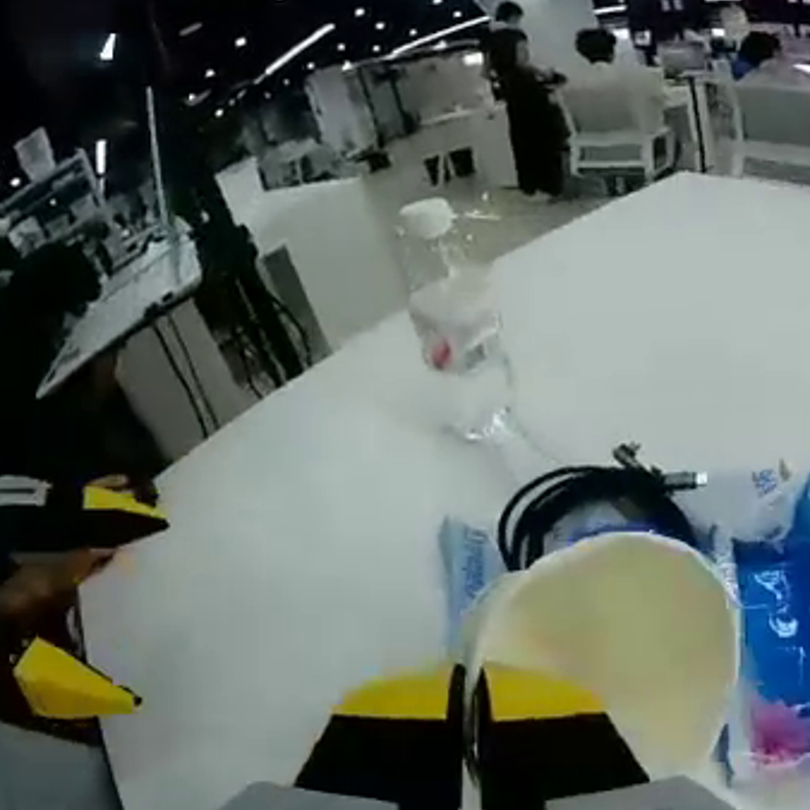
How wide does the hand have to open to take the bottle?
I'd say 6 centimeters.
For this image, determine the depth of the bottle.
It's about 31 centimeters away.
